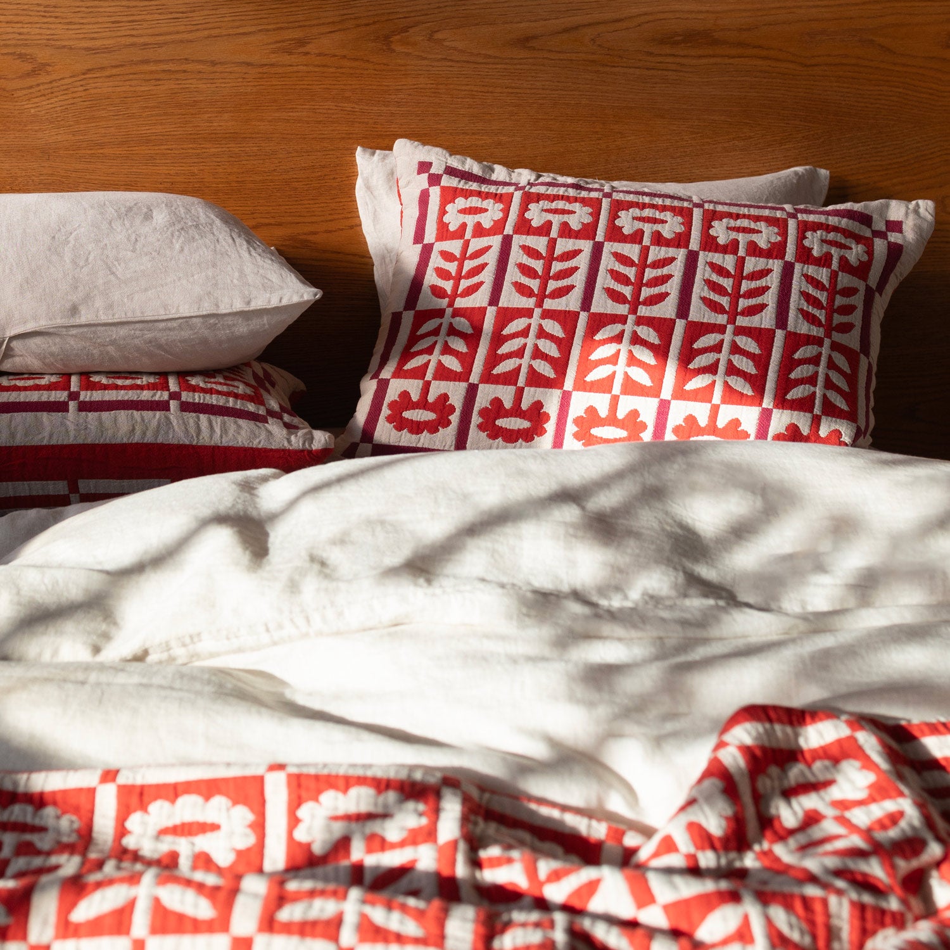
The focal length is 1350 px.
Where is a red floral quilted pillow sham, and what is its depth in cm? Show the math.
Location: (622, 315)
Edges: (385, 320), (883, 306)
Apparent span = √((883 - 385)² + (320 - 306)²) = 498 px
Actual span ≈ 62.4 cm
Depth = focal length · actual span / apparent span = 1350 · 62.4 / 498 = 169.2 cm
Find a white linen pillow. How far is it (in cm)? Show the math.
Location: (391, 209)
Edges: (360, 213), (828, 182)
Apparent span = √((828 - 360)² + (213 - 182)²) = 469 px
Actual span ≈ 65.7 cm
Depth = focal length · actual span / apparent span = 1350 · 65.7 / 469 = 189.1 cm
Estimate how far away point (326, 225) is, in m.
1.96
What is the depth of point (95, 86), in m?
1.87
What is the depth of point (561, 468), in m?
1.31
